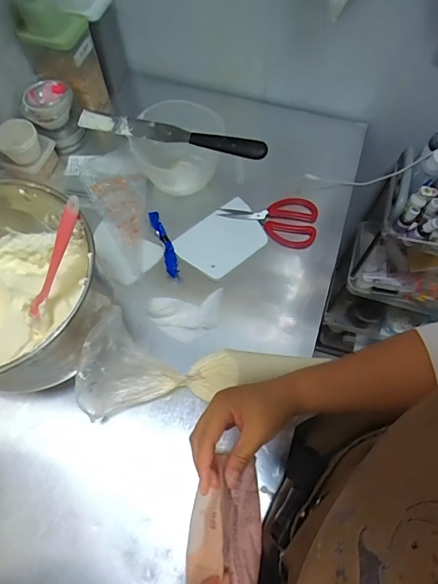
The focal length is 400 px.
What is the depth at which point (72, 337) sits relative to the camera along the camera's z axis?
0.446 meters

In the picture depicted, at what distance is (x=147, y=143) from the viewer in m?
0.652

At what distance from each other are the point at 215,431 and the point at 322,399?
4.58 inches

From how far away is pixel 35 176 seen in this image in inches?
27.57

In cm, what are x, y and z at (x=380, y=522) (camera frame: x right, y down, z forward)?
(9.3, 13.3, 22.9)

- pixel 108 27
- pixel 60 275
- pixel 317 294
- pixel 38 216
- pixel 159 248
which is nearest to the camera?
pixel 38 216

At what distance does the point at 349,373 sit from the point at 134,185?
1.616 ft

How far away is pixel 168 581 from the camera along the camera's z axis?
0.471 meters

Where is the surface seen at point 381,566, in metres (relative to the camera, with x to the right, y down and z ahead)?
(0.087, 0.147, 0.213)

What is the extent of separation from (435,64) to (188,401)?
2.293 feet

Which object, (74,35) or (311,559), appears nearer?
(311,559)

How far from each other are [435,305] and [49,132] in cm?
86.7

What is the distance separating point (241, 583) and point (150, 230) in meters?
0.504

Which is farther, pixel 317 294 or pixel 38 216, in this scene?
pixel 317 294

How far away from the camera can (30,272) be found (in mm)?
575

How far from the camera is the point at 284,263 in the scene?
137.0 centimetres

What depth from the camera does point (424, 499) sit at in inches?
8.36

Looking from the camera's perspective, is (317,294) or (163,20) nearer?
(163,20)

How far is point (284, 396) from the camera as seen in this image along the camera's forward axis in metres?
0.415

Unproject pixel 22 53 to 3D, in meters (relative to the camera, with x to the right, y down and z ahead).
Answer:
(-0.349, -0.424, 0.708)

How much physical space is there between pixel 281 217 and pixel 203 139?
0.600 ft

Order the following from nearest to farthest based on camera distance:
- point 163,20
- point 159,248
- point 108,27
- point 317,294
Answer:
point 159,248
point 108,27
point 163,20
point 317,294

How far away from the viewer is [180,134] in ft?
2.137
